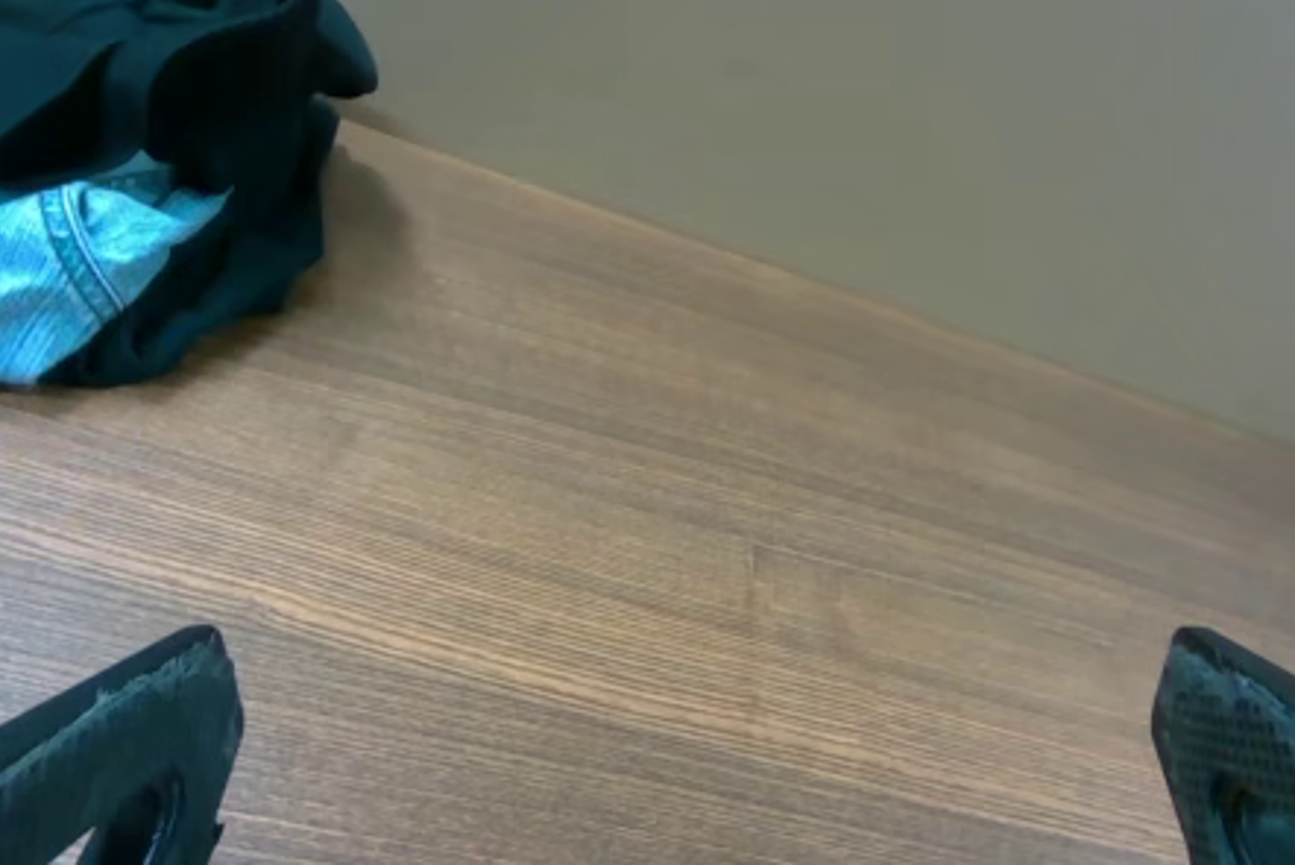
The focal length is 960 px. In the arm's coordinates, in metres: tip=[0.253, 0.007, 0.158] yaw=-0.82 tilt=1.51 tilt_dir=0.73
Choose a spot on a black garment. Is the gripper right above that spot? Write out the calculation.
Black garment: at (21, 45)
Where the gripper would land: below the picture
Error right in the picture ≈ -0.225 m
Error up in the picture ≈ 0.269 m
Picture right, in the arm's axes = (cos(yaw), sin(yaw)) = (cos(-0.82), sin(-0.82)) = (0.682, -0.731)
Picture up, in the arm's axes = (-sin(yaw), cos(yaw)) = (0.731, 0.682)
Move = error right × picture right + error up × picture up = -0.225 × (0.682, -0.731) + 0.269 × (0.731, 0.682) = (0.043, 0.348) m
Goal = tip + move = (0.253, 0.007) + (0.043, 0.348) = (0.296, 0.355) m
Distance to move = √(0.043² + 0.348²) = 0.351 m
Lined up (within 0.02 m)? 0.351 ≥ 0.02, so no
